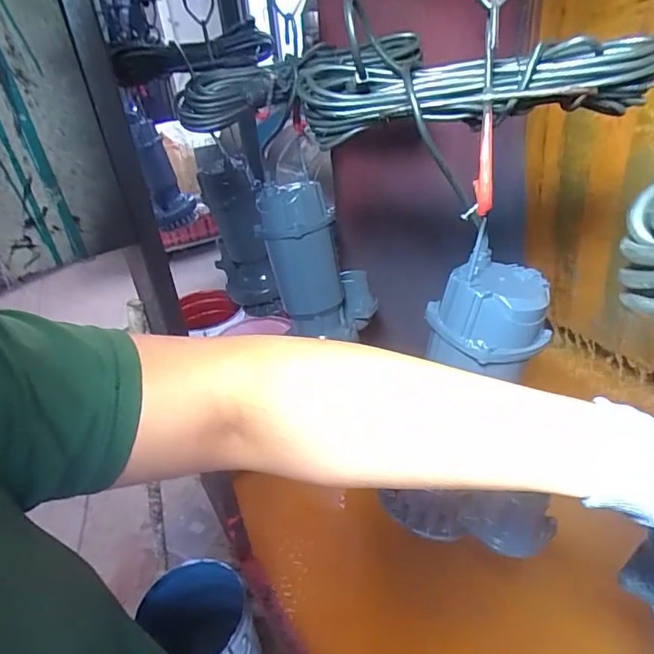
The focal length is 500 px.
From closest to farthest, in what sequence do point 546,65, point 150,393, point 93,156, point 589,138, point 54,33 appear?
point 150,393 → point 546,65 → point 54,33 → point 93,156 → point 589,138

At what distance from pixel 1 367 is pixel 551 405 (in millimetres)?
324

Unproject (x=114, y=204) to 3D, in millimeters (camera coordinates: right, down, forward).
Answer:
(-310, -179, 737)

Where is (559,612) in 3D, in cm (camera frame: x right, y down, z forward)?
(49.1, 60.2, 106.2)

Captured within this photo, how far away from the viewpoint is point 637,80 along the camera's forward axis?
486mm

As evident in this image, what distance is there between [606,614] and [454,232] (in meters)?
0.885

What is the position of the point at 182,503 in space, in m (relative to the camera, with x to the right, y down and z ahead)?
(-0.564, 0.686, 1.972)

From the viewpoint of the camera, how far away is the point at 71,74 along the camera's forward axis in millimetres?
649

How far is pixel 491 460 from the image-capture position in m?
0.309

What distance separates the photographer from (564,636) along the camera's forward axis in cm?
104.2

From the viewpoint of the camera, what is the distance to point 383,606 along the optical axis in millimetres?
1143

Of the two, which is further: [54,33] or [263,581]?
[263,581]

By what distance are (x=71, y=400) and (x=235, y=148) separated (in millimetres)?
976

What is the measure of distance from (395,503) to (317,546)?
1.816 ft

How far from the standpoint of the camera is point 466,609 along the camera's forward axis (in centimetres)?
111.5

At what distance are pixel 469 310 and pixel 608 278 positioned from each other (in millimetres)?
954

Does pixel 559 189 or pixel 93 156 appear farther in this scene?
pixel 559 189

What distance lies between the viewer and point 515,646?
106.0 cm

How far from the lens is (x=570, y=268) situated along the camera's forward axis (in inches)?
55.12

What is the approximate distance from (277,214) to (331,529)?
30.37 inches

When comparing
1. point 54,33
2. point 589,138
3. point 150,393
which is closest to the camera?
point 150,393

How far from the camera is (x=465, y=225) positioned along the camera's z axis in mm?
1231
